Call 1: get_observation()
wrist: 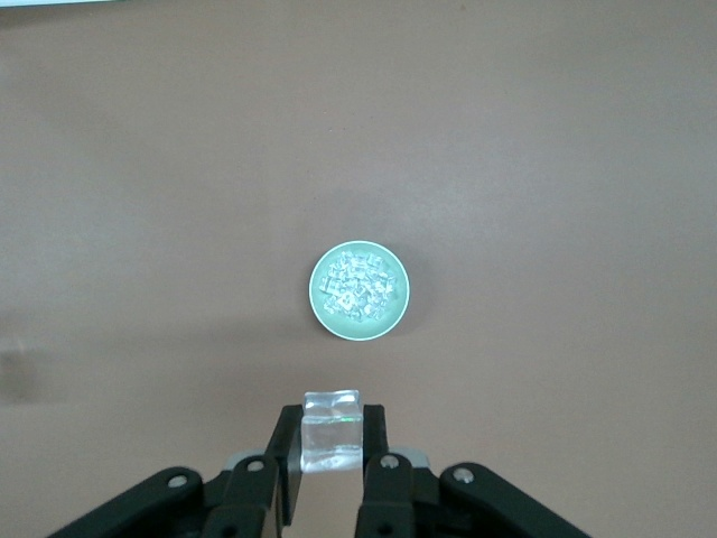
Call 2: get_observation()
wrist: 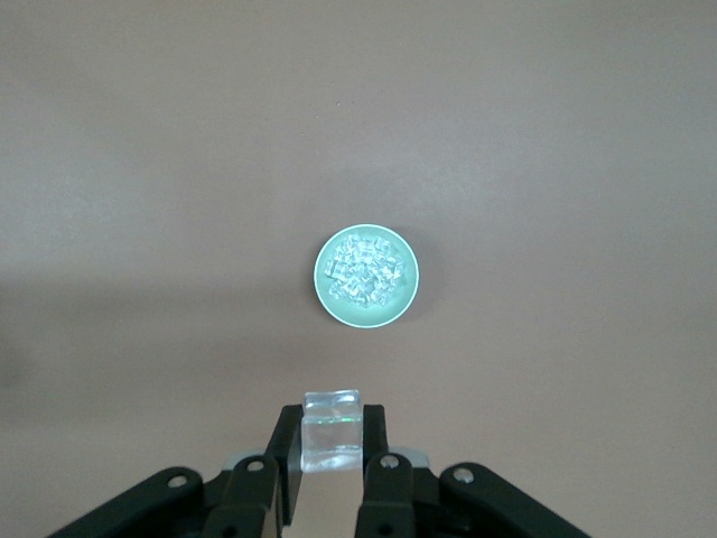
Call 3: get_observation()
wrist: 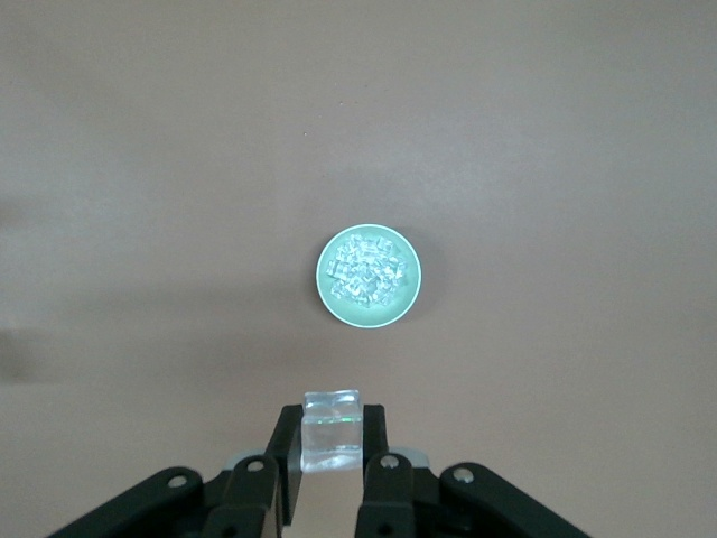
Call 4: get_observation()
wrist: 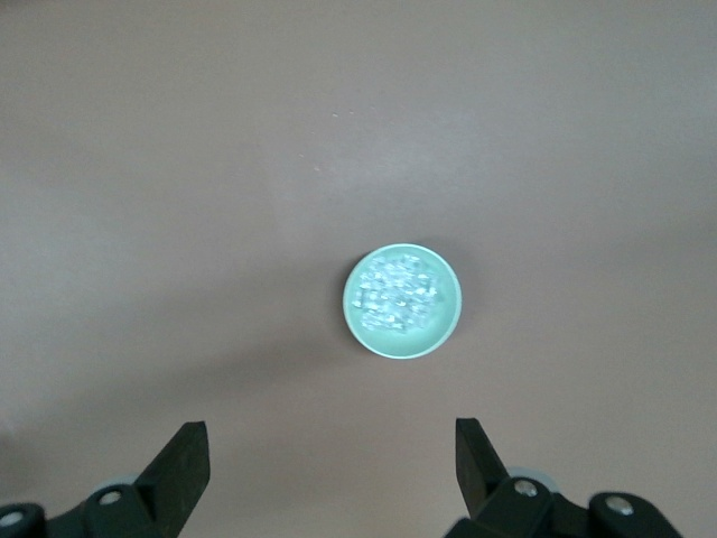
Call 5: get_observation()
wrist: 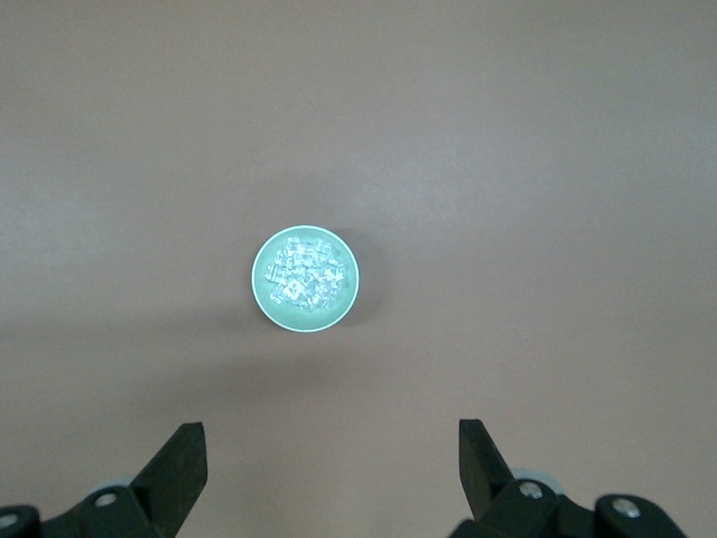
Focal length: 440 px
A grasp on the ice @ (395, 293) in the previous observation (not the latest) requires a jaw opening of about 10.1 centimeters.
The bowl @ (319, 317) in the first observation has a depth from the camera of 59.4 centimeters.
